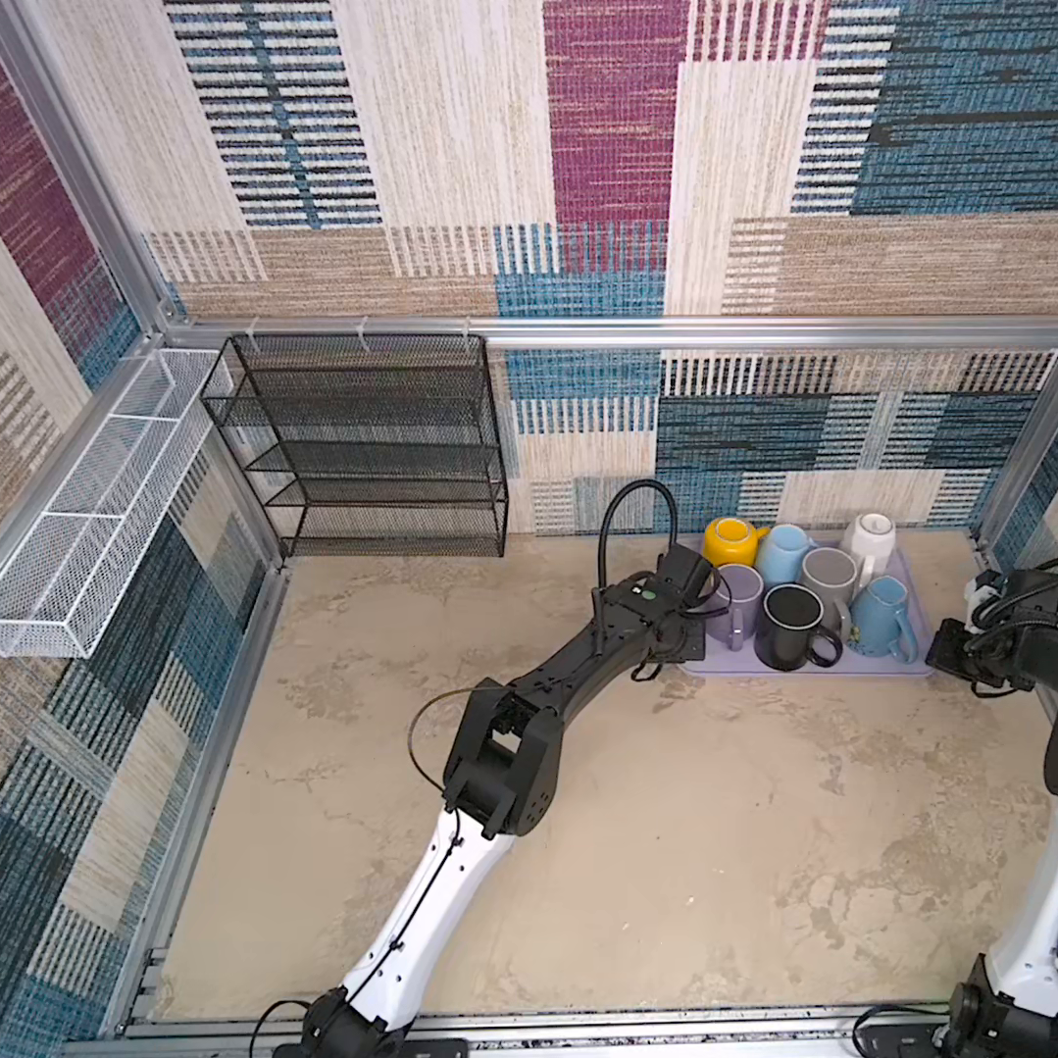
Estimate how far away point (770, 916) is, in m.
0.851
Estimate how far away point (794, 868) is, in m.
0.889
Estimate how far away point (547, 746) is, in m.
0.650
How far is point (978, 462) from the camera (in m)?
1.171
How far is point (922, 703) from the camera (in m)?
1.036
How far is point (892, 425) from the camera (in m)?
1.125
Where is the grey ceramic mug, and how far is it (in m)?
(833, 573), 1.030 m
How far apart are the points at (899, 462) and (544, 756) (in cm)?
81.9
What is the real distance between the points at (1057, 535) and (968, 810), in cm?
44.7
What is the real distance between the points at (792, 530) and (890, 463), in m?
0.224
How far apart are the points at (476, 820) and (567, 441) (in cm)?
64.2
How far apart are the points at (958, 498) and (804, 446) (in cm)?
29.4
